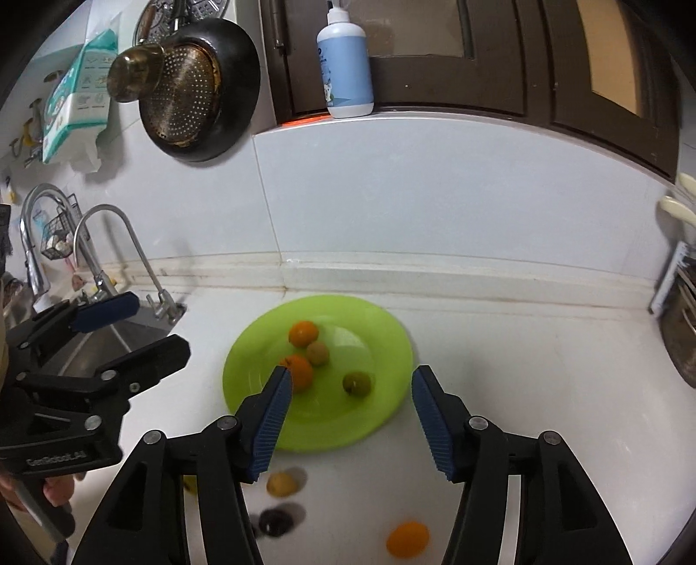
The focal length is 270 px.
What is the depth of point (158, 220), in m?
0.408
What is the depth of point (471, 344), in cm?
30.5
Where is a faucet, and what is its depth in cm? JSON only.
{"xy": [168, 308], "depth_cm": 40.8}
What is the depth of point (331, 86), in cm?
24.2
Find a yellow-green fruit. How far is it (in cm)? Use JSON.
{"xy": [281, 485], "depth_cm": 17.9}
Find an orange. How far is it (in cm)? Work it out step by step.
Location: (303, 332)
Opposite edges: (292, 344), (313, 323)
Apparent size = sqrt((313 - 292)^2 + (344 - 323)^2) = 30 px
Actual size: about 3.6 cm
Distance from the camera = focal length * actual size / apparent size = 270 * 3.6 / 30 = 32.4 cm
